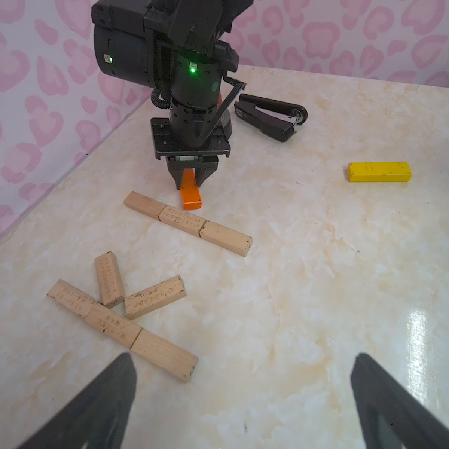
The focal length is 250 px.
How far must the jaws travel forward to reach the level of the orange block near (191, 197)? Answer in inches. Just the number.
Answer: 12
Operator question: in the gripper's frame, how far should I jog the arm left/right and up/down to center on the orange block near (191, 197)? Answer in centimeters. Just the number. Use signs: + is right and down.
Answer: (-8, 6)
